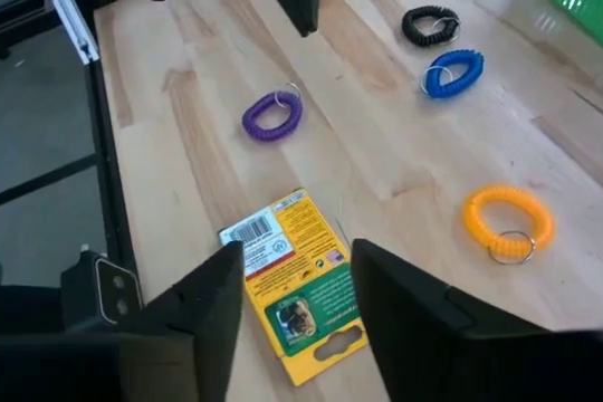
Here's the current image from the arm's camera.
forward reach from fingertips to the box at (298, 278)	11.0 cm
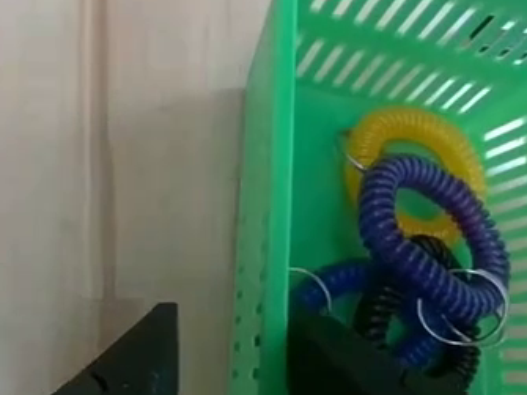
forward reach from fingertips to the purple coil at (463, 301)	3.1 cm
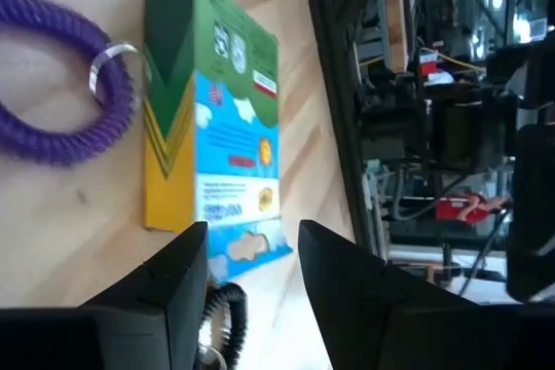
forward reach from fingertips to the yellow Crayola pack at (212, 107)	3.5 cm
